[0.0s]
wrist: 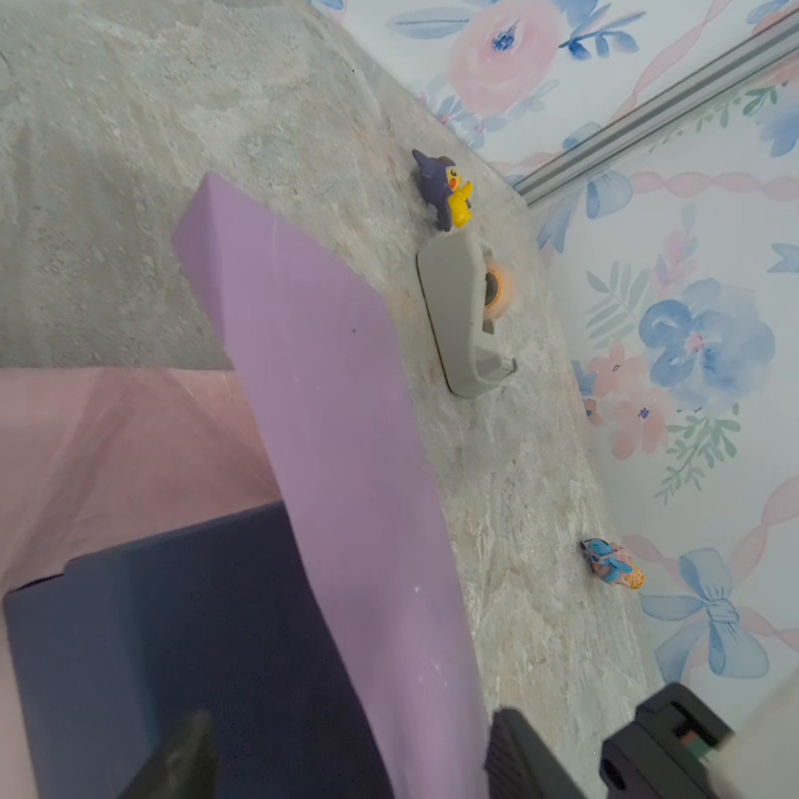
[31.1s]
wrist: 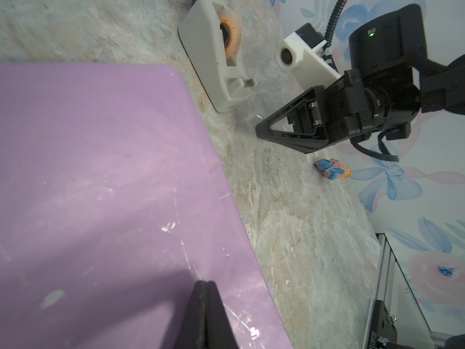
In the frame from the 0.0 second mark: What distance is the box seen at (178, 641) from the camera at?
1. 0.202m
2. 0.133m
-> 2.
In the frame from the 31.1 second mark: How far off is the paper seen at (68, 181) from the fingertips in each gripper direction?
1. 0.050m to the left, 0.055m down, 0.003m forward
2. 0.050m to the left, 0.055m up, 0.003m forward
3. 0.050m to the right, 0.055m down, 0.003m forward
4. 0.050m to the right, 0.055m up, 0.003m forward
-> 2.
